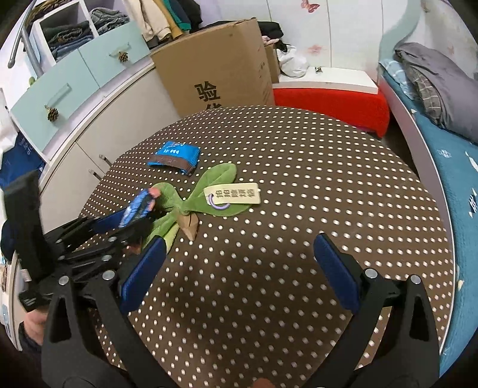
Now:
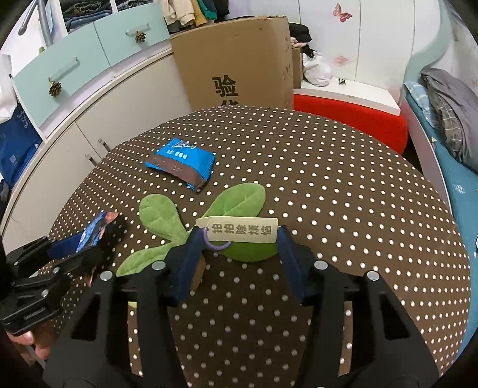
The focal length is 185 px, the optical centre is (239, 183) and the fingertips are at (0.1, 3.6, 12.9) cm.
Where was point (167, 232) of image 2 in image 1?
[170, 205]
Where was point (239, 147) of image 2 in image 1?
[217, 140]
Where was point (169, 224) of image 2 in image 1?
[171, 200]
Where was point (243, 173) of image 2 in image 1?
[220, 157]
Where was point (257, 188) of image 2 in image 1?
[230, 165]
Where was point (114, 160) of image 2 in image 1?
[121, 166]
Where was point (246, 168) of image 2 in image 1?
[222, 154]
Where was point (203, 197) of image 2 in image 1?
[193, 178]
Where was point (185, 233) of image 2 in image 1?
[183, 204]
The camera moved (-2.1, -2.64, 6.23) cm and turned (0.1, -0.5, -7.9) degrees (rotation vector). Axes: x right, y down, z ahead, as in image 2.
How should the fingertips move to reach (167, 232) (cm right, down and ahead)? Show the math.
Match in image 1: (170, 205)
Lens distortion: too large to triangulate
Estimated depth ≈ 13.9 cm
Right of the camera ≈ -5.9 cm
Down from the camera ≈ 4.0 cm
Offset = (right, down, depth) - fingertips = (-5.9, 4.0, 13.9) - (0.1, 3.6, 12.9) = (-6.0, 0.4, 1.0) cm
Between the fingers? no
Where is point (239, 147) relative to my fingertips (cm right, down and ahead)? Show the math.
Match in image 1: (217, 140)
Lens distortion: too large to triangulate
Estimated depth ≈ 19.8 cm
Right of the camera = (x - centre x) × depth / focal length = (239 - 239) × 19.8 / 185 = 0.0 cm
Down from the camera = (y - centre y) × depth / focal length = (147 - 183) × 19.8 / 185 = -3.9 cm
Offset = (right, down, depth) - fingertips = (0.0, -3.9, 19.8) - (0.1, 3.6, 12.9) = (-0.1, -7.5, 6.9) cm
Between the fingers? no
